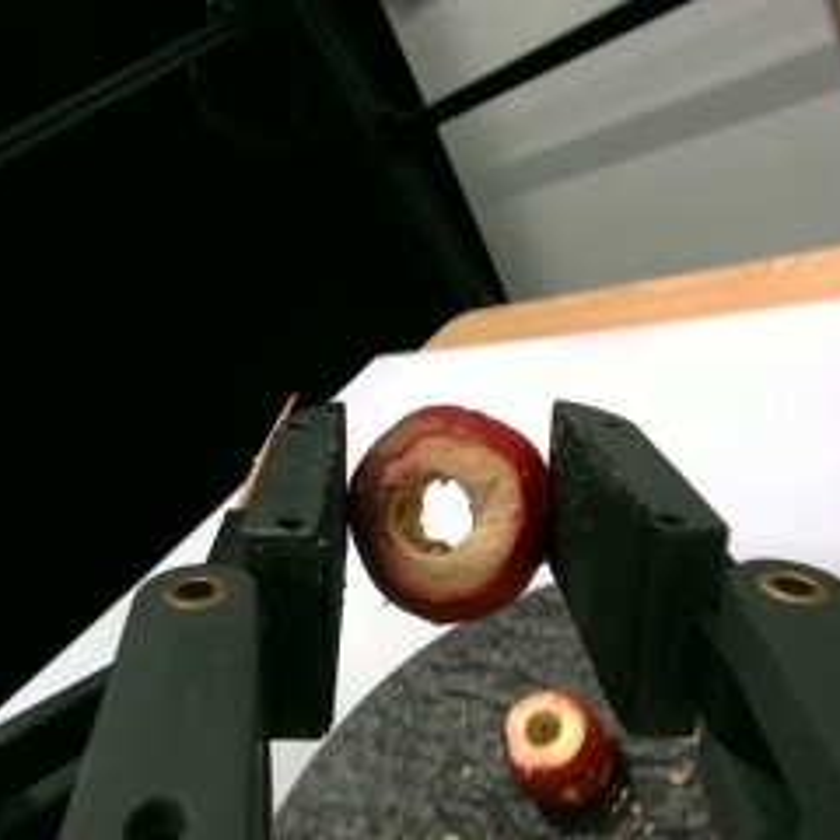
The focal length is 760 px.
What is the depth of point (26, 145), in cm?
120.8
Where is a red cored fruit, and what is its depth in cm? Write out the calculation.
Location: (453, 582)
Endpoints: (352, 503), (540, 524)
Apparent size = sqrt((540 - 352)**2 + (524 - 503)**2) = 189 px
Physical size ~ 2.3 cm
Distance from the camera = focal length * physical size / apparent size = 760 * 2.3 / 189 = 9.2 cm
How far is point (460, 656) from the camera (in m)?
0.267
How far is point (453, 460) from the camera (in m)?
0.092
